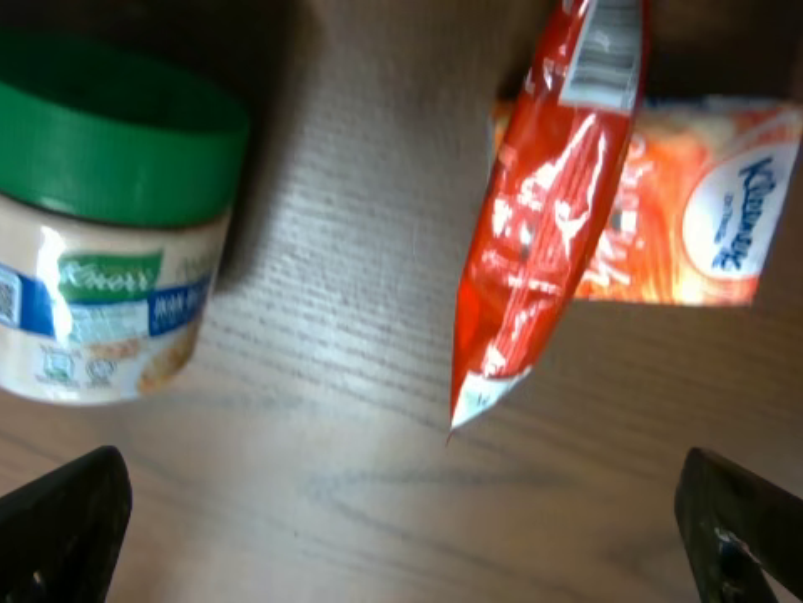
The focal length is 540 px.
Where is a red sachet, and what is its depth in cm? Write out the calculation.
Position in the image: (547, 201)
Endpoints: (485, 195), (600, 229)
Size in the image = √((600 - 485)² + (229 - 195)²) = 120 px
True size ≈ 2.9 cm
Depth = focal length · true size / size in the image = 540 · 2.9 / 120 = 13.1 cm
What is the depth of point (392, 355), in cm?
20.4
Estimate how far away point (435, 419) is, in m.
0.216
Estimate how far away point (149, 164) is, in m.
0.120
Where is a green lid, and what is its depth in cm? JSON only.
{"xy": [91, 131], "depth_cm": 11.3}
